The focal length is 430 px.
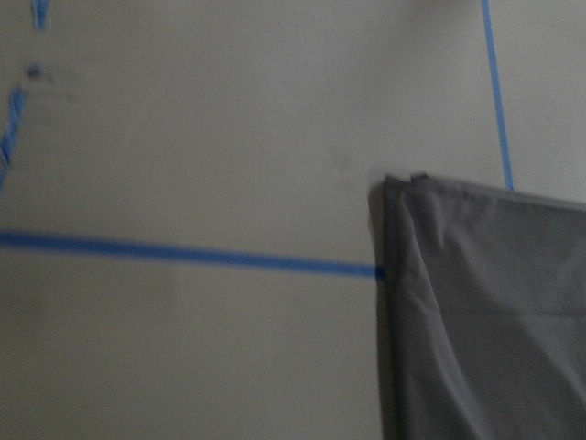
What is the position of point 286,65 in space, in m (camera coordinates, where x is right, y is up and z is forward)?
(-0.005, 0.117, 0.318)

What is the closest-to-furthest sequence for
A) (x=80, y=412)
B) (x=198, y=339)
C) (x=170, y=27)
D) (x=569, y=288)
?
(x=80, y=412) < (x=198, y=339) < (x=170, y=27) < (x=569, y=288)

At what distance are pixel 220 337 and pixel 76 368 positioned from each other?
0.258ft

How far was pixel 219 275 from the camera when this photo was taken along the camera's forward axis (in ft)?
0.872

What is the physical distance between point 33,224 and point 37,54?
9.8 centimetres

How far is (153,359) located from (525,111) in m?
0.424

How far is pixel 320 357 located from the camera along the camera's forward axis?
0.942ft

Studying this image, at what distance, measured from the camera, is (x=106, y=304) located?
0.235 meters

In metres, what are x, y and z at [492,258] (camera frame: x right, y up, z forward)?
(0.176, -0.032, 0.378)

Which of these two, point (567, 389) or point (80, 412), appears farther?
point (567, 389)

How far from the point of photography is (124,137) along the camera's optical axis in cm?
25.5

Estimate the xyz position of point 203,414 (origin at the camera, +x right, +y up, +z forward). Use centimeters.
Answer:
(-5.2, -11.2, 24.7)

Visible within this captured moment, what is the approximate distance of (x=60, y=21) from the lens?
0.824ft

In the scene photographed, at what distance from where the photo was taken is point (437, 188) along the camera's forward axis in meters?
0.363

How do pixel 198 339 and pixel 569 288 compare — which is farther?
pixel 569 288

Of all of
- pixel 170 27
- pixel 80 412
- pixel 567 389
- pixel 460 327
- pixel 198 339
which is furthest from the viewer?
pixel 567 389

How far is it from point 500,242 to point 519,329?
3.09 inches

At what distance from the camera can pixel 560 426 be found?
1.247 feet

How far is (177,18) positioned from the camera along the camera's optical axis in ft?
0.936

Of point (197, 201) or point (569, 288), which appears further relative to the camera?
point (569, 288)

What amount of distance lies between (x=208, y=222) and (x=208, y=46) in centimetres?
12.3

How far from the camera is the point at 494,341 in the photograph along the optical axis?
361 mm

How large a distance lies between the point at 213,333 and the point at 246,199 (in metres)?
0.088
